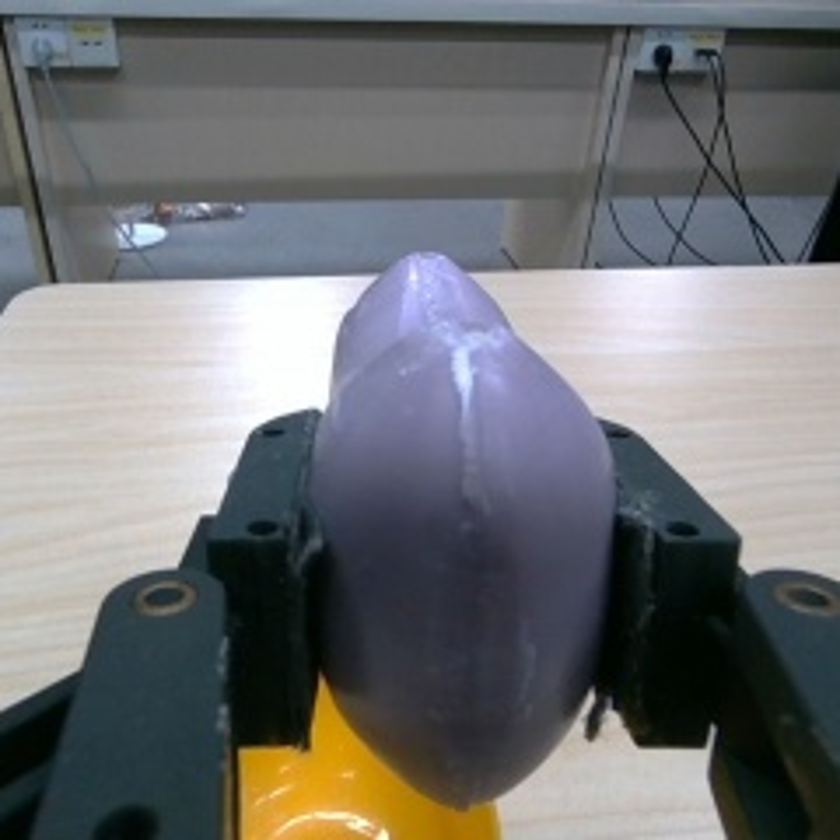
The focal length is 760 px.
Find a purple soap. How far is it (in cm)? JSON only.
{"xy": [463, 470], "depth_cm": 7.0}
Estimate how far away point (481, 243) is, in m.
2.716
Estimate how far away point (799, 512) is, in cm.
31.5
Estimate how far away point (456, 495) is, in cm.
7.0
